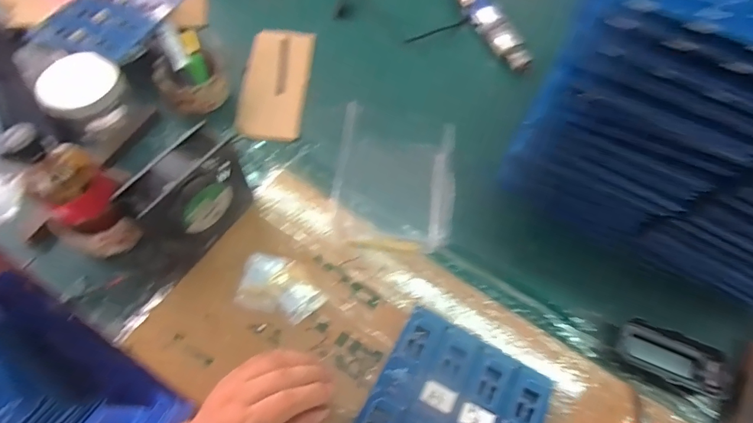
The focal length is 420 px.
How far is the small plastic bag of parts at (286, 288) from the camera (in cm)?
47.3
